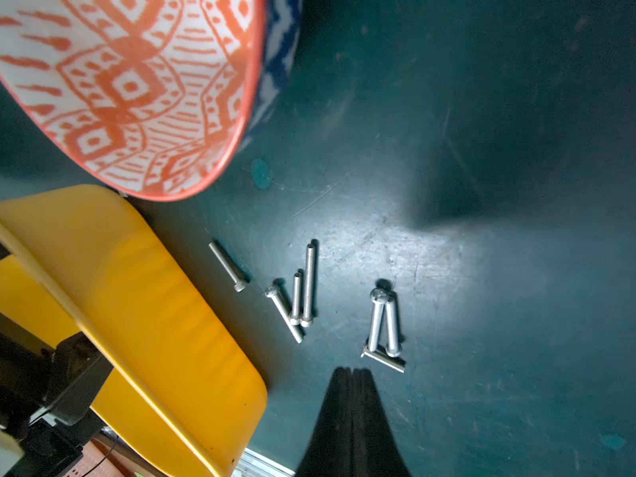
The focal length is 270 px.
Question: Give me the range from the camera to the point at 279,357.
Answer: 21.3 cm.

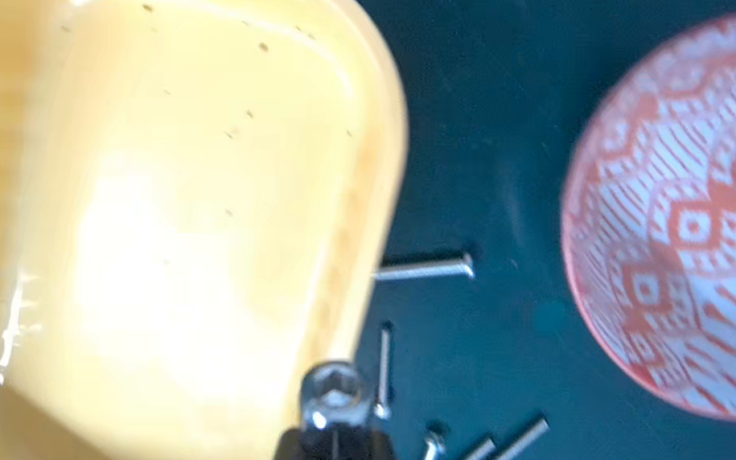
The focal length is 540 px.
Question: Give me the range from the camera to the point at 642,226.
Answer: 22.3 cm.

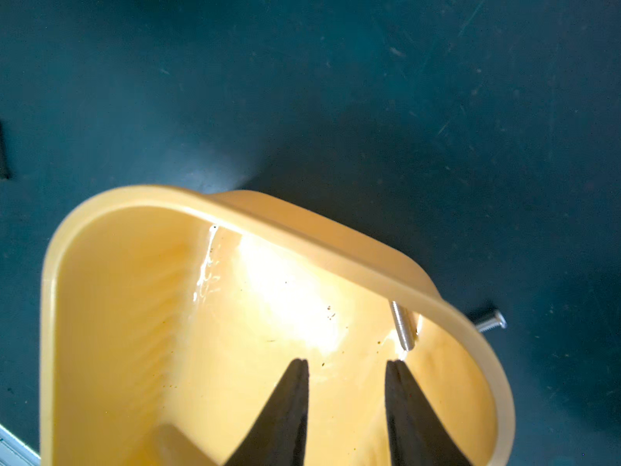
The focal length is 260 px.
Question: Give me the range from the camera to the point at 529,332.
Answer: 12.9 cm.

